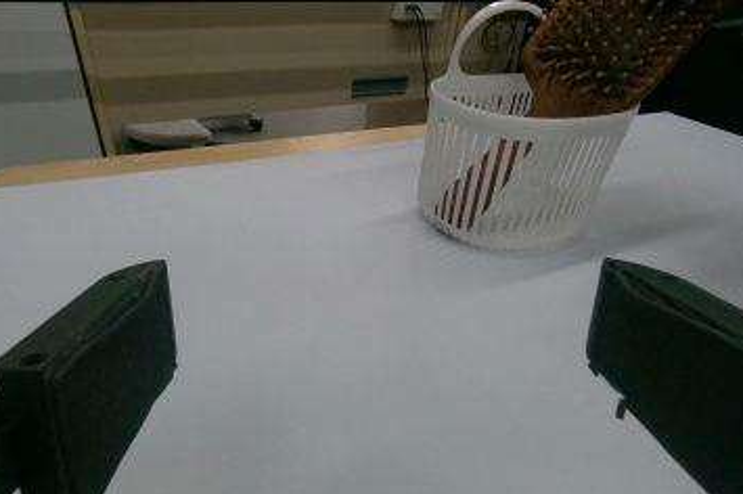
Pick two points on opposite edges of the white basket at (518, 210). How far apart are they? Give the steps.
Real size ≈ 12.2 cm
Edges: (430, 92), (605, 172)
Apparent size = √((605 − 430)² + (172 − 92)²) = 192 px
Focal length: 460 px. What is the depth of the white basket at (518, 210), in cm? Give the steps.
Depth = focal length × real size / apparent size = 460 × 12.2 / 192 = 29.2 cm
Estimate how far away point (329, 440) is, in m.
0.186
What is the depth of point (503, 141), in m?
0.260
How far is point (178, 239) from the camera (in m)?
0.304
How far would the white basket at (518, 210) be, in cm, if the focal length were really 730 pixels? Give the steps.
Depth = focal length × real size / apparent size = 730 × 12.2 / 192 = 46.4 cm
